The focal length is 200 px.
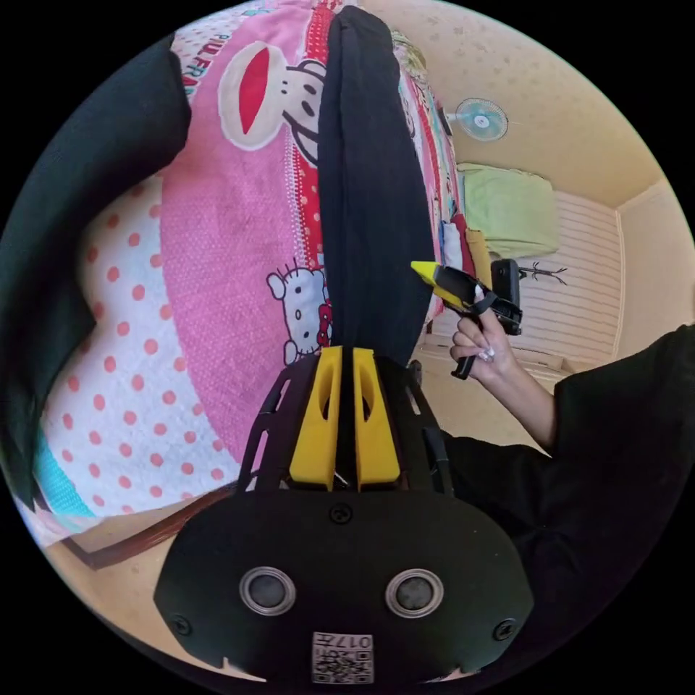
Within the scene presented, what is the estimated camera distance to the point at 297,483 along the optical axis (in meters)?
0.060

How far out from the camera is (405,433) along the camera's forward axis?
0.074m

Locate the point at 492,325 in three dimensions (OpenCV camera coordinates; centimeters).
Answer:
(19.8, -4.2, 24.1)

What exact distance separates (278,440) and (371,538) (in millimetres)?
47

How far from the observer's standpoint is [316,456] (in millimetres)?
66

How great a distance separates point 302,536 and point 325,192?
25.6 centimetres

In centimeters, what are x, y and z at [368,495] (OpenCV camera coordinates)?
(0.5, 4.0, 5.1)

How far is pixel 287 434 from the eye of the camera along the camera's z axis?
0.073 meters

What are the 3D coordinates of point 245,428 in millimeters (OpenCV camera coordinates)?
(-86, 60, 149)

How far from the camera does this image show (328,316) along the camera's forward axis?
0.218 meters

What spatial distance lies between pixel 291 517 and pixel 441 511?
0.137 ft

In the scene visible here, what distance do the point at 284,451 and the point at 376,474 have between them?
0.109 feet

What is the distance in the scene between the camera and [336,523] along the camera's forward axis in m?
0.045

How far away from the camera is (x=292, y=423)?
3.03 inches

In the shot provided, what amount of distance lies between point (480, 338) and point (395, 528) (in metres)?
0.284

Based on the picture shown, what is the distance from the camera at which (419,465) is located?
0.208ft

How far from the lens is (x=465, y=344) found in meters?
0.272
